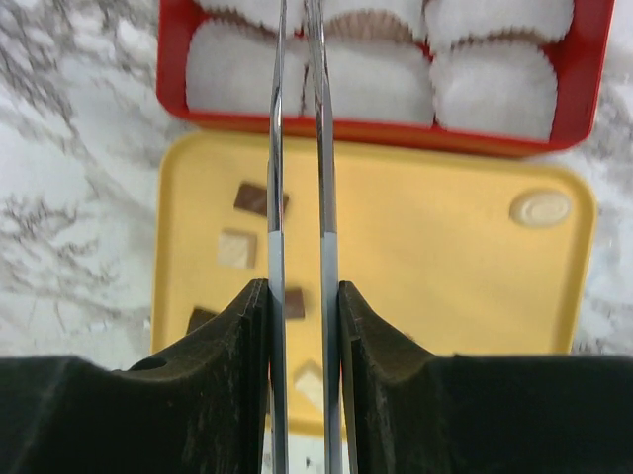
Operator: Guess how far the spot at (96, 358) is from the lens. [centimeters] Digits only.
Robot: 31.5
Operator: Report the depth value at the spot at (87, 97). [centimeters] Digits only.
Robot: 28.9
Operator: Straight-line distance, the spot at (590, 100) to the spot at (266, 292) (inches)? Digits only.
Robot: 8.2
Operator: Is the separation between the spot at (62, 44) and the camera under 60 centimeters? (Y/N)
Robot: Y.
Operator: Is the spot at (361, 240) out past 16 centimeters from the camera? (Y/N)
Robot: Y.
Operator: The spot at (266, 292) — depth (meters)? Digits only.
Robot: 0.129
